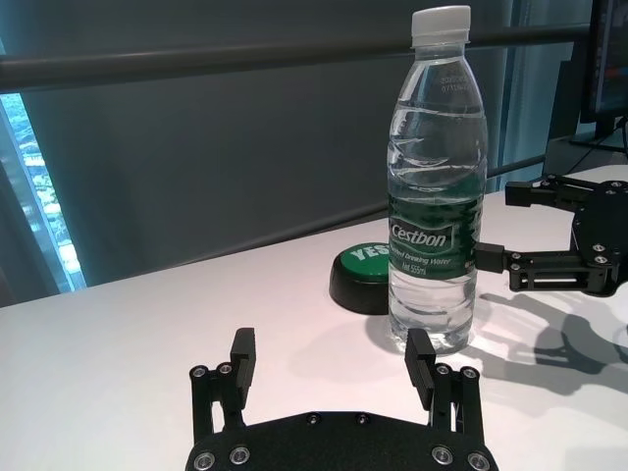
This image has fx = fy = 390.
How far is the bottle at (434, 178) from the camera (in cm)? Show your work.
True size ≈ 5.7 cm
Edges: (388, 177), (485, 181)
Size in the image = √((485 - 388)² + (181 - 177)²) = 97 px
Depth = focal length · true size / size in the image = 390 · 5.7 / 97 = 22.9 cm
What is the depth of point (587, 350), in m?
0.274
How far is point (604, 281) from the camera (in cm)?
20.8
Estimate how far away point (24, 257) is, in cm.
78.5
